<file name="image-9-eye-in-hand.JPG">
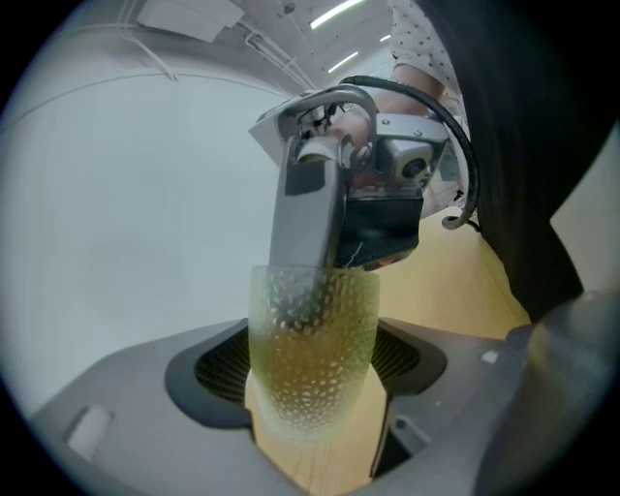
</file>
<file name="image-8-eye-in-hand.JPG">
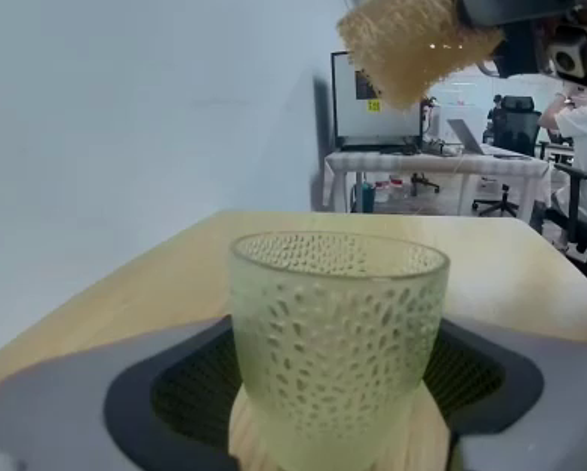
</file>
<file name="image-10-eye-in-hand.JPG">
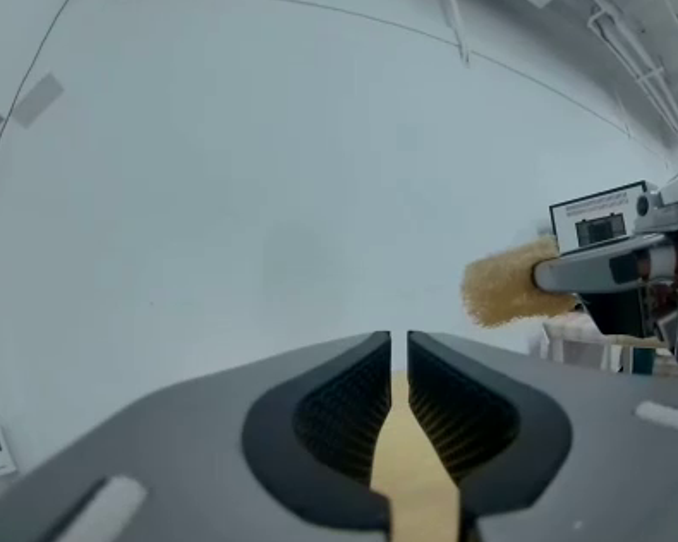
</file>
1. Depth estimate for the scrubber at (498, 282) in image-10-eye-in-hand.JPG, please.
19.0 cm
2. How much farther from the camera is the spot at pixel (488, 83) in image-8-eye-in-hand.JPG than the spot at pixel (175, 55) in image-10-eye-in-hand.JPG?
180.2 cm
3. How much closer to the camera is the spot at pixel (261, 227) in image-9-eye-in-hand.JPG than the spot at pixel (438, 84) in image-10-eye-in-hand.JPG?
24.2 cm
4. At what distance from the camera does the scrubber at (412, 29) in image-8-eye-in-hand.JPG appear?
6.8 cm
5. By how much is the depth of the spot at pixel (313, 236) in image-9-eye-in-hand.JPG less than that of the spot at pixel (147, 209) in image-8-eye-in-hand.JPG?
28.4 cm
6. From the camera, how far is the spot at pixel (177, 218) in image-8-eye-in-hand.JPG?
42.5 cm
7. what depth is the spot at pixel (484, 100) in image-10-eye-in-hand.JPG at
89.5 cm
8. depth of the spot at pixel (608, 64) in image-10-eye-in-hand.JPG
128.6 cm
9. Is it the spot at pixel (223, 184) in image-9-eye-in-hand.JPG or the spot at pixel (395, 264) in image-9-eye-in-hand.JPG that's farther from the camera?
the spot at pixel (223, 184) in image-9-eye-in-hand.JPG
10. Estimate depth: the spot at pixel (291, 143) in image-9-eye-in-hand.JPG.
9.5 cm
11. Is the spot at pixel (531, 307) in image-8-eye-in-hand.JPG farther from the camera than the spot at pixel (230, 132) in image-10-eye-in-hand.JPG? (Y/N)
N
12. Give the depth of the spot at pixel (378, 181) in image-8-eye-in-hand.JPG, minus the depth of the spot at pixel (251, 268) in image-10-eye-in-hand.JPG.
167.7 cm
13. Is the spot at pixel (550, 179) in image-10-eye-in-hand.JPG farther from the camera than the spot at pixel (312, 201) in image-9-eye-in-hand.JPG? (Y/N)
Y
